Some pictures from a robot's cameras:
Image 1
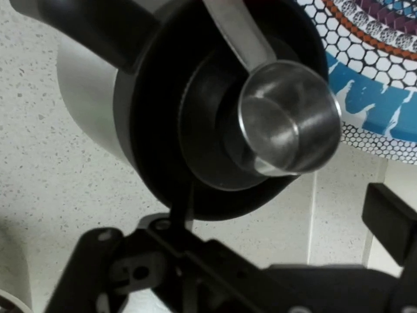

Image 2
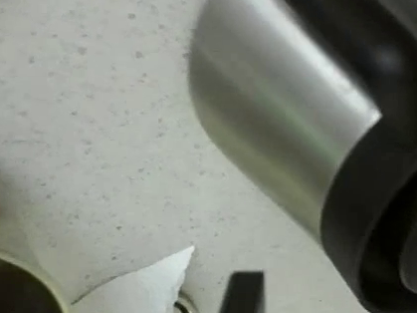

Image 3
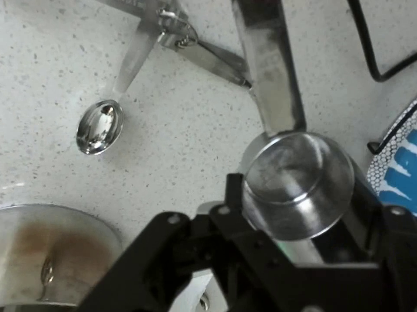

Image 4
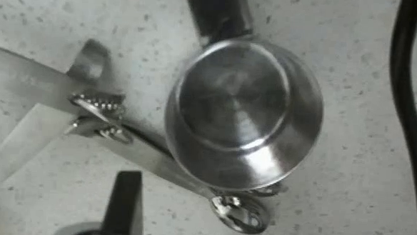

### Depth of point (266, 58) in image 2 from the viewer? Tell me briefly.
362mm from the camera.

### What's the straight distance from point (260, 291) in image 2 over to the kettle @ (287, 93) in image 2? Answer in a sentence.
It comes to 216mm.

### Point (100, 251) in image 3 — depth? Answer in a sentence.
It's roughly 291mm from the lens.

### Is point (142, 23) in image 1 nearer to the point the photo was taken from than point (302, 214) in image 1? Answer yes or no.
Yes.

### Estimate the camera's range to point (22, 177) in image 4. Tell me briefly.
237mm from the camera.

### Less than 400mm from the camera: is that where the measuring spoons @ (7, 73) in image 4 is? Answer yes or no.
Yes.

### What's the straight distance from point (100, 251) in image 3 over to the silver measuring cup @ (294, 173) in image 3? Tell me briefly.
About 200mm, straight-line.

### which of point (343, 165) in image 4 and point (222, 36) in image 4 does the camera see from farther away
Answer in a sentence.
Point (343, 165) in image 4 is the farther one.

